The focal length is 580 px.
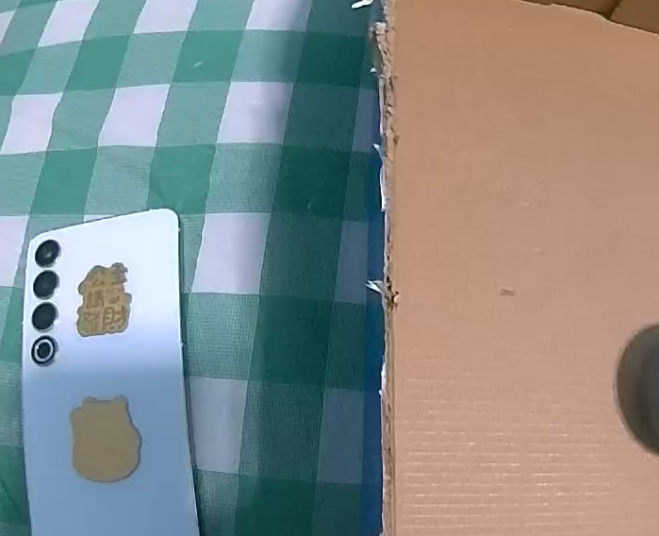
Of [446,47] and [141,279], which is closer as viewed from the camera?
[141,279]

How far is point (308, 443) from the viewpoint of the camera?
0.217 meters

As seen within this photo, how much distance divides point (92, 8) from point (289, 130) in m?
0.152

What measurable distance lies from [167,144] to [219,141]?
2.5cm

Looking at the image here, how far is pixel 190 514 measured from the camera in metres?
0.204

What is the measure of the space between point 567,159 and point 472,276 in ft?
0.260

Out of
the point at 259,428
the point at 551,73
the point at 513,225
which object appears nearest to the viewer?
the point at 259,428

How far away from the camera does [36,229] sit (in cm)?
25.0

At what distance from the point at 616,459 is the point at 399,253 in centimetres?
12.5

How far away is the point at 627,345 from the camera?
22.6 cm

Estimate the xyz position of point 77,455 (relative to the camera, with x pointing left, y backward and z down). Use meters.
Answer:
(0.104, -0.212, 0.070)

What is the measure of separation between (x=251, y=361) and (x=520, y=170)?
14.5 centimetres

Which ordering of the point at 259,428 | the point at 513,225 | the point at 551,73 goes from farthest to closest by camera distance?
the point at 551,73 > the point at 513,225 > the point at 259,428

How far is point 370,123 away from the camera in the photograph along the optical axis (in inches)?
10.34

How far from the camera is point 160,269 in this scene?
0.239m

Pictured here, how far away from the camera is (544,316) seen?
23.0cm

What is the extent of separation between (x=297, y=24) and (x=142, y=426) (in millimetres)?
206

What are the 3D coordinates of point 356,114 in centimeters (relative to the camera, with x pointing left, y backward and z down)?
(-1.1, -26.4, -7.2)

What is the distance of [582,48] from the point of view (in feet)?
0.919

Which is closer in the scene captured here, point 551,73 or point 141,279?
point 141,279

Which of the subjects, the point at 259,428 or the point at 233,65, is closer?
the point at 259,428

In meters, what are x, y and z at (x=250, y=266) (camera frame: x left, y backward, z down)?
(0.033, -0.241, -0.001)

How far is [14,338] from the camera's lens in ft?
0.764
